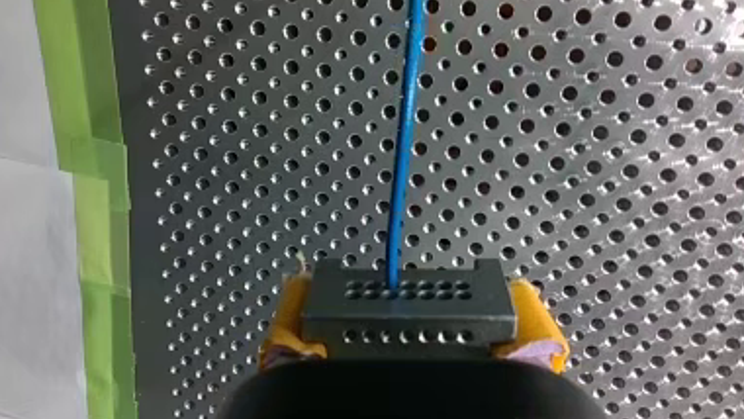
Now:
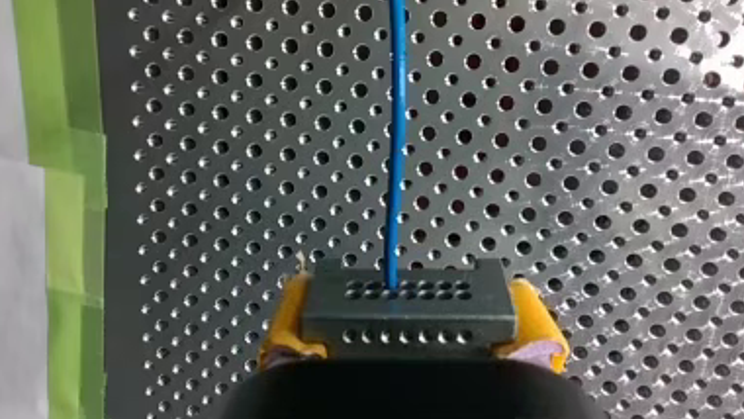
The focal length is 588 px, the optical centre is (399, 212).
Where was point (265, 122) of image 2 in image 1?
[270, 136]
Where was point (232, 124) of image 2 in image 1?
[240, 137]
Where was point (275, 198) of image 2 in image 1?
[281, 204]
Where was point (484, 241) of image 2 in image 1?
[473, 245]
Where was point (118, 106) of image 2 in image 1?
[136, 120]
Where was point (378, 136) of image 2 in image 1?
[374, 150]
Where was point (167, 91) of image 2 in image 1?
[180, 106]
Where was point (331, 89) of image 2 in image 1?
[330, 106]
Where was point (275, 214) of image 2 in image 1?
[281, 218]
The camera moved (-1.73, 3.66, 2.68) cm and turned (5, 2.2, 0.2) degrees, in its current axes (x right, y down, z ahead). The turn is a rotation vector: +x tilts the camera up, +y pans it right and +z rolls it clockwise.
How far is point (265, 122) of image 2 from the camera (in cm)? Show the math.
Same point in image 1: (270, 136)
Lens distortion: small
Corrected for the turn = (270, 136) rotated by (-5, -2.2, -0.2) degrees = (247, 188)
Shift in y = 188 - 122 = 66 px
Pixels from centre = 188 - 212 = -24 px
Depth = (focal length · move down - pixels from centre · move ahead) / shift = (588 · 3.66 - (-24) · 2.68) / 66 = (2152.08 - (-64.32)) / 66 = 2216.4 / 66 = 33.6 cm
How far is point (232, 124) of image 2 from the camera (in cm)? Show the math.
Same point in image 1: (240, 137)
Lens distortion: small
Corrected for the turn = (240, 137) rotated by (-5, -2.2, -0.2) degrees = (217, 189)
Shift in y = 189 - 124 = 65 px
Pixels from centre = 189 - 212 = -23 px
Depth = (focal length · move down - pixels from centre · move ahead) / shift = (588 · 3.66 - (-23) · 2.68) / 65 = (2152.08 - (-61.64)) / 65 = 2213.72 / 65 = 34.1 cm
